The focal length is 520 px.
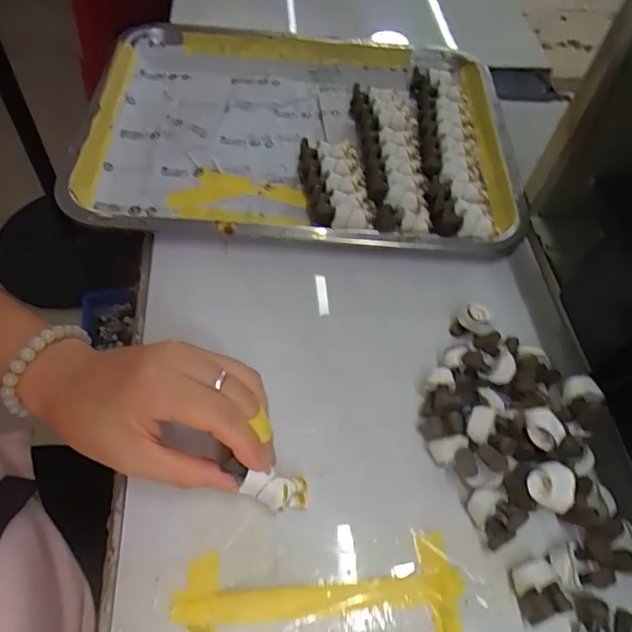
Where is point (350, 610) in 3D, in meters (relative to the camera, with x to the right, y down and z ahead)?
(0.017, 0.145, 0.254)

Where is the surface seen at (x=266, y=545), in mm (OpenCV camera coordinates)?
(-26, 121, 272)

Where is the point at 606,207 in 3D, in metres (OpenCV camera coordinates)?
(0.180, -0.067, 0.319)

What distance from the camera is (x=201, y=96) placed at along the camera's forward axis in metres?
0.467

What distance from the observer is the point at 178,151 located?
1.395ft

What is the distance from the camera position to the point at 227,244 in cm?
36.9

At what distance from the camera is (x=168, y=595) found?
0.257 m

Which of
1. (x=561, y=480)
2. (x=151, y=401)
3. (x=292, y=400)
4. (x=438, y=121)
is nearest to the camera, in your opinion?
(x=151, y=401)

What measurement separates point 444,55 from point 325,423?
0.398m

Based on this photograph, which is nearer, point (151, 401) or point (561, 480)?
point (151, 401)

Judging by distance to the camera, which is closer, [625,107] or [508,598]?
[508,598]

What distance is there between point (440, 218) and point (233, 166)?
172mm

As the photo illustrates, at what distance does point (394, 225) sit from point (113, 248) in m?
1.055

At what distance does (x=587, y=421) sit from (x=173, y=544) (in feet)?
0.768

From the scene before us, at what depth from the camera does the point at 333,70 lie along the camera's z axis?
0.479 m

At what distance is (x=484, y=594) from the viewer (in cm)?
26.5

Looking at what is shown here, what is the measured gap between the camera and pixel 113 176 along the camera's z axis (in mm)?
410

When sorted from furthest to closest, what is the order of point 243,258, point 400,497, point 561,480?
point 243,258, point 400,497, point 561,480

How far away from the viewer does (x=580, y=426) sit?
0.293 meters

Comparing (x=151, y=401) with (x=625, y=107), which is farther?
(x=625, y=107)

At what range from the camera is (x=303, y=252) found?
1.212 ft

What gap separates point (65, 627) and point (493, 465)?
290 mm

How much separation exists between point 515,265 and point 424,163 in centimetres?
11.2
